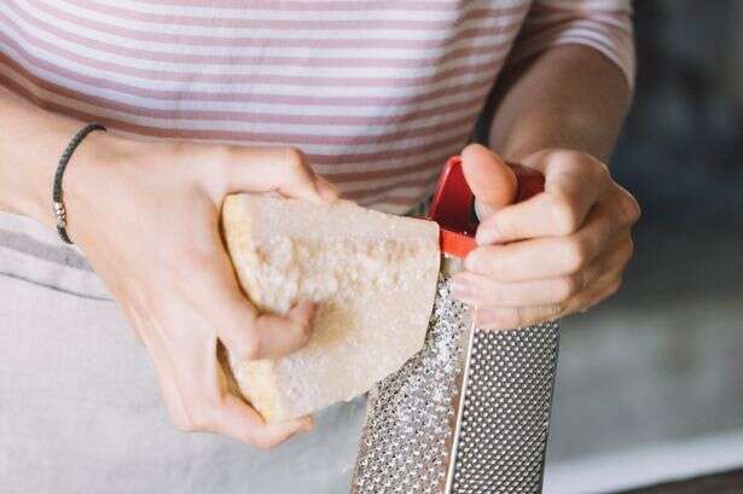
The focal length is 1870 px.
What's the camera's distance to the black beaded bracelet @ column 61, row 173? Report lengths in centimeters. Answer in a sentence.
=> In this image, the depth of the black beaded bracelet @ column 61, row 173 is roughly 90.9 centimeters.
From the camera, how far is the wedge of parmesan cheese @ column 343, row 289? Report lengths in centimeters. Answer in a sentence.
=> Seen from the camera, the wedge of parmesan cheese @ column 343, row 289 lies at a depth of 89.3 centimeters.
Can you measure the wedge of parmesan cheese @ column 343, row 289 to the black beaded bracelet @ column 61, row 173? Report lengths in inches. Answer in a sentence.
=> distance from the wedge of parmesan cheese @ column 343, row 289 to the black beaded bracelet @ column 61, row 173 is roughly 5.9 inches
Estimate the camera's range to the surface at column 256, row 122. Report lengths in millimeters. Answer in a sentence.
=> From the viewpoint of this photo, the surface at column 256, row 122 is 1060 millimeters away.
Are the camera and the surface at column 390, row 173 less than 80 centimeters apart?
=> nope
